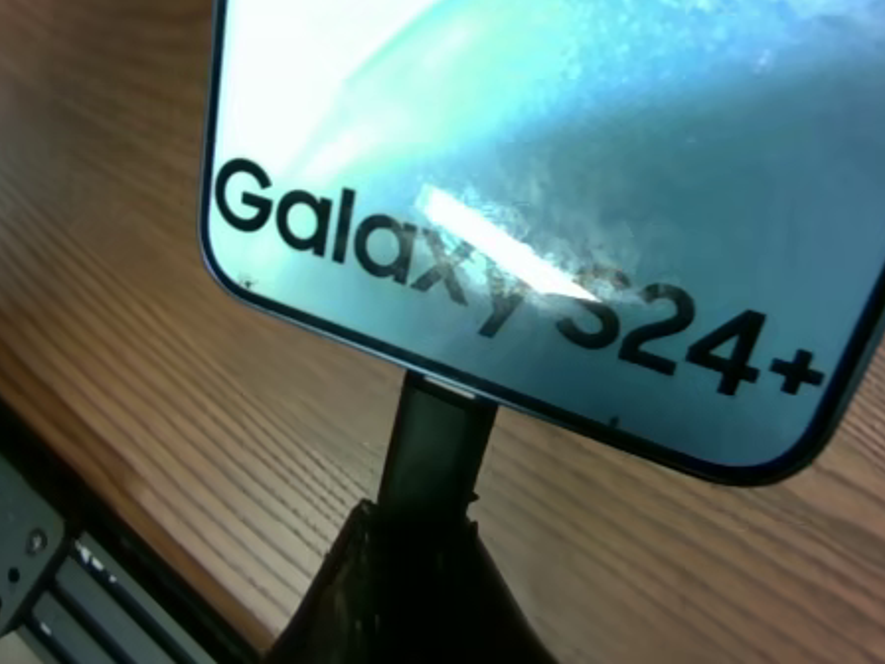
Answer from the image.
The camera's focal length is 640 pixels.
Please report the left/right offset of the phone at (583, 168) from the gripper. Give it in m.

right: 0.016

How much up-down offset separates the phone at (583, 168) from the TCP's approach line in the tool frame in m?

up: 0.057

distance from camera to the phone at (583, 168) in m? Just the number.

0.063

